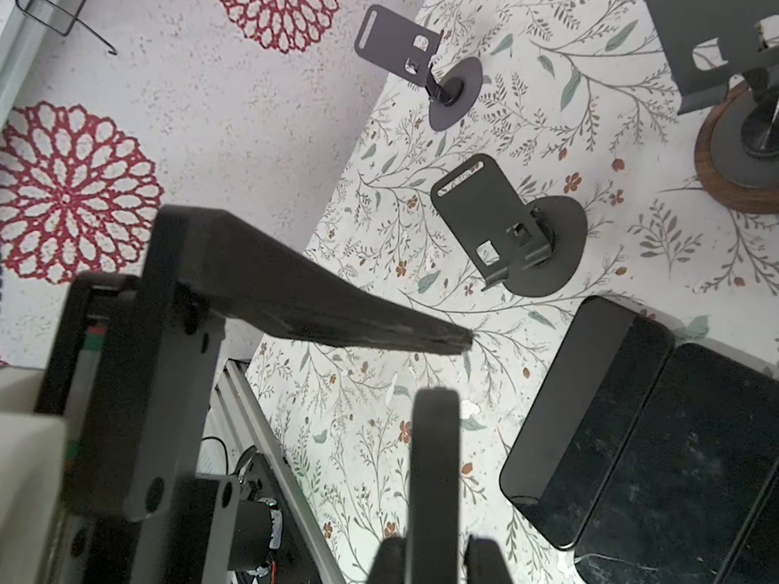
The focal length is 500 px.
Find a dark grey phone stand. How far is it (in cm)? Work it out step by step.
Position in the image: (522, 241)
Opposite edges: (431, 193), (577, 266)
Size in pixels = √((577 − 431)² + (266 − 193)²) = 163 px
Physical size ≈ 12.3 cm
Depth = focal length × physical size ÷ size in pixels = 500 × 12.3 ÷ 163 = 37.7 cm
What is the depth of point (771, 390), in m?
0.258
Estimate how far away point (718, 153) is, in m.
0.319
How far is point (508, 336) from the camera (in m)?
0.407
